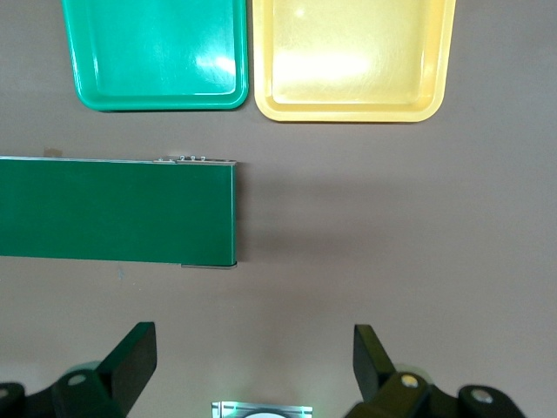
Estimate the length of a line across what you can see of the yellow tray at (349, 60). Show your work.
True size: about 26.6 cm
Opposite edges: (254, 60), (447, 60)
Size in pixels = 447 - 254 = 193 px
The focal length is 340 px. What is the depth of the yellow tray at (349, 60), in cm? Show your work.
Depth = focal length * true size / size in pixels = 340 * 26.6 / 193 = 46.9 cm
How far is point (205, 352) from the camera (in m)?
0.63
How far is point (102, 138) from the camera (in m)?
0.53
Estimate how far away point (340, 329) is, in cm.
60.4
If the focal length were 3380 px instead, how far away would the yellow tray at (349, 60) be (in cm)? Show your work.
Depth = focal length * true size / size in pixels = 3380 * 26.6 / 193 = 465.8 cm
